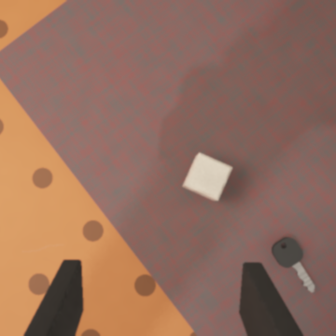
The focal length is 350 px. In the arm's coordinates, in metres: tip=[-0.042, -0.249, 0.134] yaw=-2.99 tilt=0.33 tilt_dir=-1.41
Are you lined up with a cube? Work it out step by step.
Cube: pixel (207, 176)
Spot straight below the gripper: (159, 247)
Error right in the image ≈ 0.031 m
Error up in the image ≈ 0.049 m
Image right, in the arm's axes = (cos(yaw), sin(yaw)) = (cos(-2.99), sin(-2.99)) = (-0.989, -0.151)
Image up, in the arm's axes = (-sin(yaw), cos(yaw)) = (0.151, -0.989)
Move = error right × image right + error up × image up = 0.031 × (-0.989, -0.151) + 0.049 × (0.151, -0.989) = (-0.023, -0.053) m
Goal = tip + move = (-0.042, -0.249) + (-0.023, -0.053) = (-0.065, -0.302) m
Distance to move = √((-0.023)² + (-0.053)²) = 0.058 m
Lined up (within 0.02 m)? 0.058 ≥ 0.02, so no
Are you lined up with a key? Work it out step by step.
Key: pixel (292, 259)
Spot straight below the gripper: (159, 247)
Error right in the image ≈ 0.092 m
Error up in the image ≈ -0.006 m
Image right, in the arm's axes = (cos(yaw), sin(yaw)) = (cos(-2.99), sin(-2.99)) = (-0.989, -0.151)
Image up, in the arm's axes = (-sin(yaw), cos(yaw)) = (0.151, -0.989)
Move = error right × image right + error up × image up = 0.092 × (-0.989, -0.151) + (-0.006) × (0.151, -0.989) = (-0.092, -0.008) m
Goal = tip + move = (-0.042, -0.249) + (-0.092, -0.008) = (-0.134, -0.257) m
Distance to move = √((-0.092)² + (-0.008)²) = 0.092 m
Lined up (within 0.02 m)? 0.092 ≥ 0.02, so no
